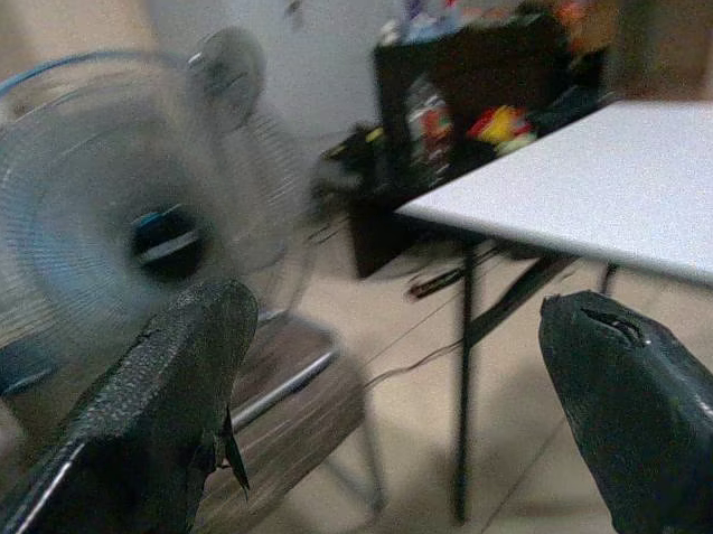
From the camera's point of view, is the point at (467, 452) more than 1000 mm away? (yes/no)
No
Give the depth of the point at (587, 364) relative to the camera. A rough figure will do.
~82 mm
please estimate depth for the point at (635, 487)
A rough figure will do.
~68 mm
How far is the point at (637, 516) away from the point at (467, 452)? A rough figure will do.
~844 mm
The point at (134, 347) is less than 100 mm from camera, true? (yes/no)
Yes
Compare the point at (637, 516) with the point at (291, 334): which one is closer to the camera?
The point at (637, 516)
How far are the point at (635, 487) and the point at (497, 495) from each other? A rough figure will do.
~1021 mm
